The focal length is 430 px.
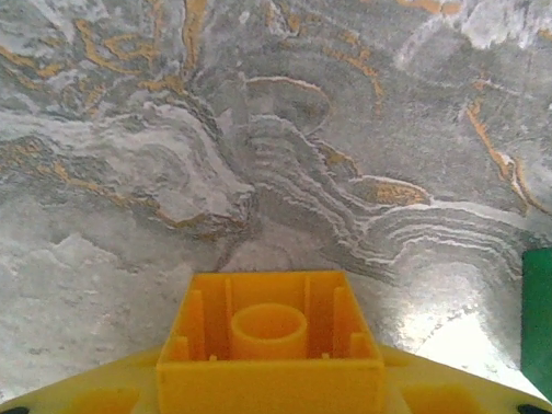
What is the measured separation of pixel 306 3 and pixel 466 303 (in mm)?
71

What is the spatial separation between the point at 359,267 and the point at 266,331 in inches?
0.94

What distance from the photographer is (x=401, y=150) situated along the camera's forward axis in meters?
0.086

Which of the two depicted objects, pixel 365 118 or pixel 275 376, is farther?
pixel 365 118

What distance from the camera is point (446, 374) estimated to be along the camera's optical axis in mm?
73

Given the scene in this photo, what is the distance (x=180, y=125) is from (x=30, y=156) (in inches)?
1.17

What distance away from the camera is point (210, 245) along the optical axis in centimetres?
8.8

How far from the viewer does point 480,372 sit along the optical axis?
10.1 centimetres

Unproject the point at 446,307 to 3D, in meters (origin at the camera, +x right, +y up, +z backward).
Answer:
(0.038, -0.022, -0.096)

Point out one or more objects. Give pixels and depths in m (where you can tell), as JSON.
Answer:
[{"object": "marbled table", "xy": [126, 137], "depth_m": 0.081}, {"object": "orange-yellow brick", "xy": [271, 361]}]

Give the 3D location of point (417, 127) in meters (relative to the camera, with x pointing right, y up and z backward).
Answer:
(0.028, 0.016, -0.085)

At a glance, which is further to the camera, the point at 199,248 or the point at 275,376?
the point at 199,248

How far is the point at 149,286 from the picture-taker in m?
0.090

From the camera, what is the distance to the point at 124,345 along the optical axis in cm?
9.3

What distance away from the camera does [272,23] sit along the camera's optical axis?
0.078m

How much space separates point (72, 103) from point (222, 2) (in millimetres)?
34

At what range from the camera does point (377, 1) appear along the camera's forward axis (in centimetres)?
7.8
